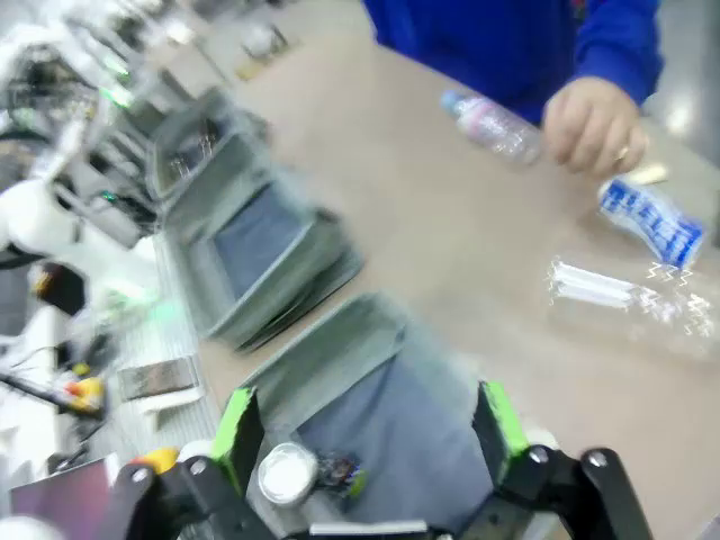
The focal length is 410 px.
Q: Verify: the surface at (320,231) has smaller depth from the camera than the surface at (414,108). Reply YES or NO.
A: YES
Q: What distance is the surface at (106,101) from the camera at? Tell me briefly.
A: Depth: 193.1 centimetres.
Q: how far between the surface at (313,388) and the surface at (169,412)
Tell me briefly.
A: Roughly 44.0 centimetres in a straight line.
